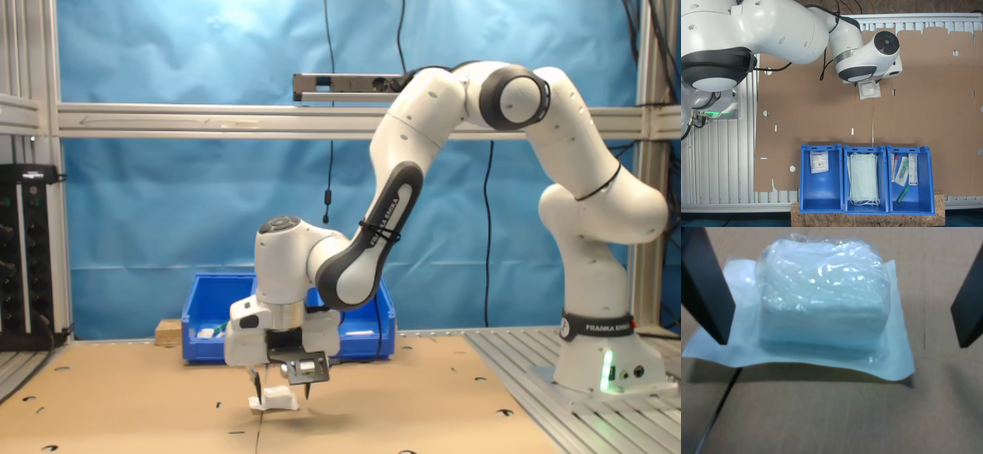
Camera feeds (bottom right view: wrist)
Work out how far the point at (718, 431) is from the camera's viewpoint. 10.6 cm
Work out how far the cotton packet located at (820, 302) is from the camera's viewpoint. 11.7 cm
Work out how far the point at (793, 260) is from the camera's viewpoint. 12.9 cm
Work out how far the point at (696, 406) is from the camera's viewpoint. 11.2 cm
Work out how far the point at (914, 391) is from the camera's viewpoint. 12.0 cm
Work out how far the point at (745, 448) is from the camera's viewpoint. 10.2 cm
